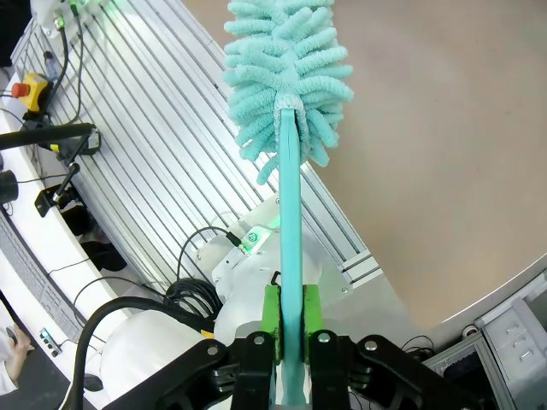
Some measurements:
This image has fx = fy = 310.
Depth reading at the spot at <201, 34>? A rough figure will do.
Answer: approx. 19 inches
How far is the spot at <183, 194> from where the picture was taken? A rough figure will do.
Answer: approx. 23 inches
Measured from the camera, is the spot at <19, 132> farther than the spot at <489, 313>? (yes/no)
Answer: no
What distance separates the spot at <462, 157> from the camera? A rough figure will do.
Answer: approx. 13 inches
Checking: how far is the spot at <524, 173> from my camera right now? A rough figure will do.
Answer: approx. 12 inches
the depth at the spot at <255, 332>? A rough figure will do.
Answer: approx. 4 inches
